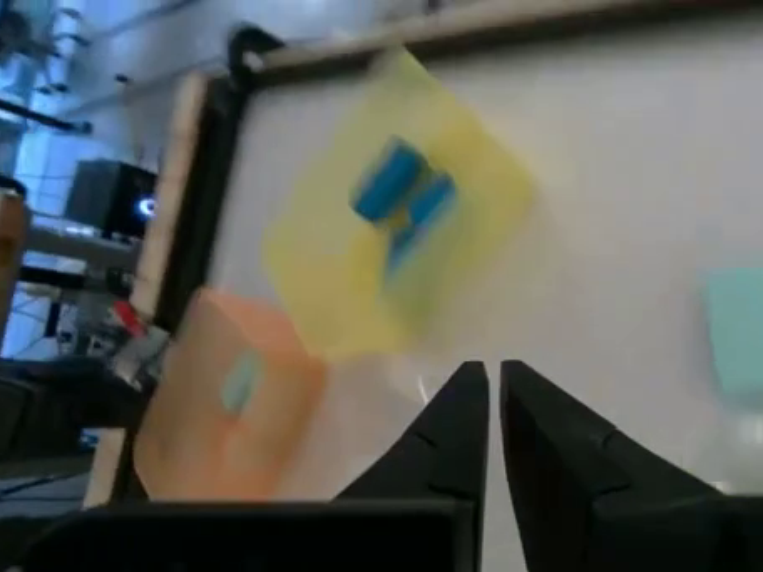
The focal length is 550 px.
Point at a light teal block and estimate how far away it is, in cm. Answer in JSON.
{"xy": [747, 337], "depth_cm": 25.3}
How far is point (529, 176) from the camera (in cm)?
35.3
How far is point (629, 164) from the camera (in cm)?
31.6
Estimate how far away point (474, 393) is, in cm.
8.9
